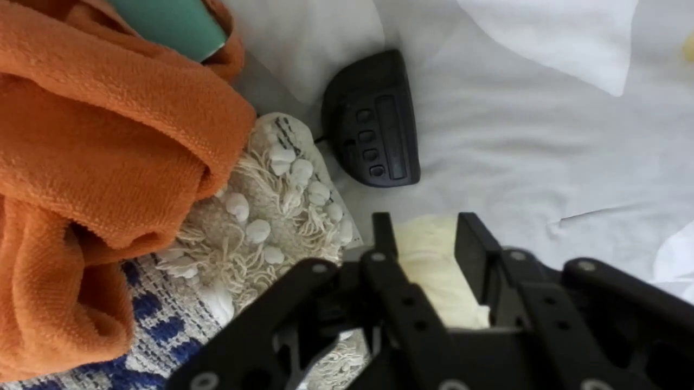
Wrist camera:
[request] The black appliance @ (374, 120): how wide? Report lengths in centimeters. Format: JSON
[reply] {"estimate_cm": 7}
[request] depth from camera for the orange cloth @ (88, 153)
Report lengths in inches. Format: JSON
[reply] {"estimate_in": 7}
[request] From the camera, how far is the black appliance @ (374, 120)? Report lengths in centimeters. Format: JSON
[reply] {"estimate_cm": 27}
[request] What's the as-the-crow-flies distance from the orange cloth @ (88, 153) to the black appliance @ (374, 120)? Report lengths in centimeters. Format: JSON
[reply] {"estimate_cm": 16}
